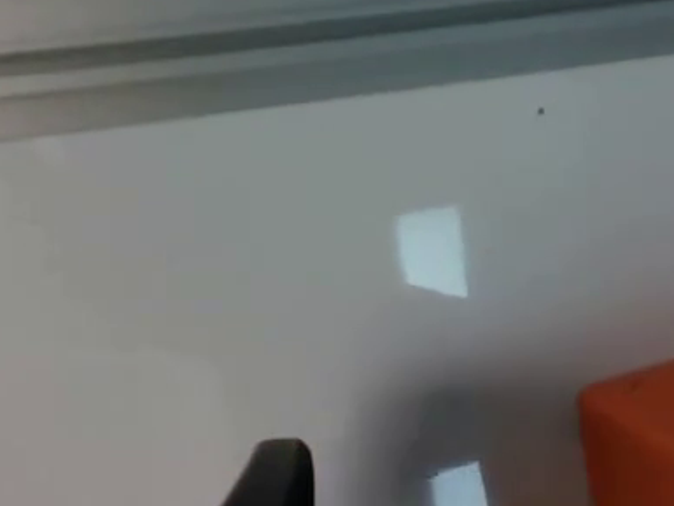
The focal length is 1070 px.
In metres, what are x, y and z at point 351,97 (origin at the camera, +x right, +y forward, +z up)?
(0.002, 0.144, 0.021)

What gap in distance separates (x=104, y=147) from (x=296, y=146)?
0.03 metres

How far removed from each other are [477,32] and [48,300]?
2.66 inches

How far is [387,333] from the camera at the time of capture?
150 mm

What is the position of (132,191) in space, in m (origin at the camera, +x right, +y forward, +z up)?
(-0.026, 0.140, 0.008)

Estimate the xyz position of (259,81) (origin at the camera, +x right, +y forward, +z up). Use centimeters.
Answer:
(-1.0, 14.1, 2.3)

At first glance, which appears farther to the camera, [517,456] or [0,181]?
[517,456]

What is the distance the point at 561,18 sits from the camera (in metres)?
0.15

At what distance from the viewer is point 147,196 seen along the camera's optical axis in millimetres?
140

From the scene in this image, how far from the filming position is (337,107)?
144mm

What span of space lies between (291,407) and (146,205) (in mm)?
34

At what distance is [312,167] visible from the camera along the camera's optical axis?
14.4cm

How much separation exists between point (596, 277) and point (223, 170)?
56 mm

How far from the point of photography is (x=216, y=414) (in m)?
0.15

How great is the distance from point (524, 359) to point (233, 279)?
0.144ft

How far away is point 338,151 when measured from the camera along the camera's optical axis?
0.476 ft

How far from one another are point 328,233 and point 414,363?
0.073ft

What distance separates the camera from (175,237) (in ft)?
0.47

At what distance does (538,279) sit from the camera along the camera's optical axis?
154mm
